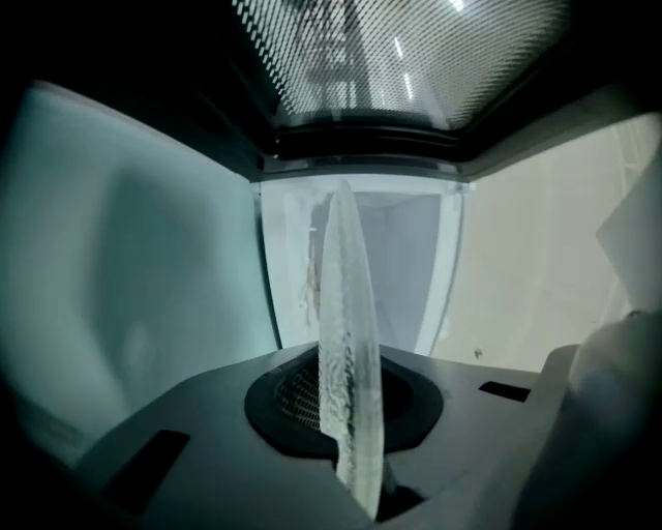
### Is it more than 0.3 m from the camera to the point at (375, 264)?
Yes

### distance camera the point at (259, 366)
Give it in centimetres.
Estimated at 6.7 cm.

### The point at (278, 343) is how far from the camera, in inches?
The point at (278, 343) sits about 9.0 in away.

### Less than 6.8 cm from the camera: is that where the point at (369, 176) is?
No

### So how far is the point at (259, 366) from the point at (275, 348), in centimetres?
About 17.7 cm apart.

